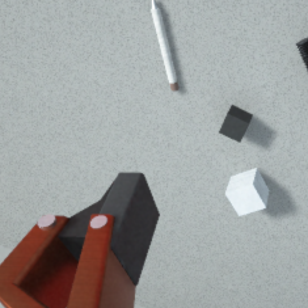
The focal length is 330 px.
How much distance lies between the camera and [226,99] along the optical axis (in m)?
0.380

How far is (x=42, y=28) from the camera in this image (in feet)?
1.413

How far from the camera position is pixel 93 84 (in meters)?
0.441

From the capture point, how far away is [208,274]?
21.27 inches
